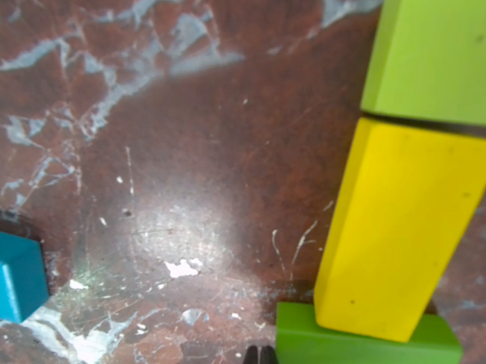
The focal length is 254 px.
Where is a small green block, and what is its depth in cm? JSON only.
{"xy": [367, 360], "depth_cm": 8.7}
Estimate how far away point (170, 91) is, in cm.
7.5
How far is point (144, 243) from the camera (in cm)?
9.7
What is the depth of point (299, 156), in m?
0.078
